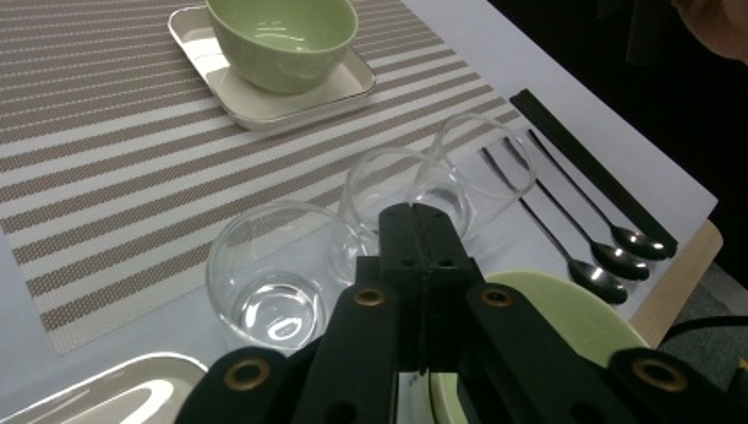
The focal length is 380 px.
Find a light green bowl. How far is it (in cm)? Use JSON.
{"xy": [284, 37], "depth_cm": 36.6}
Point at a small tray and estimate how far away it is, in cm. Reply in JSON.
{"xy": [260, 110], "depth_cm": 32.4}
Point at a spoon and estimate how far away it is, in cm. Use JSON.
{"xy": [637, 242], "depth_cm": 36.4}
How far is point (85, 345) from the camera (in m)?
0.20
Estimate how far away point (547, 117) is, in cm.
45.4
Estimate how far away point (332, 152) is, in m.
0.33
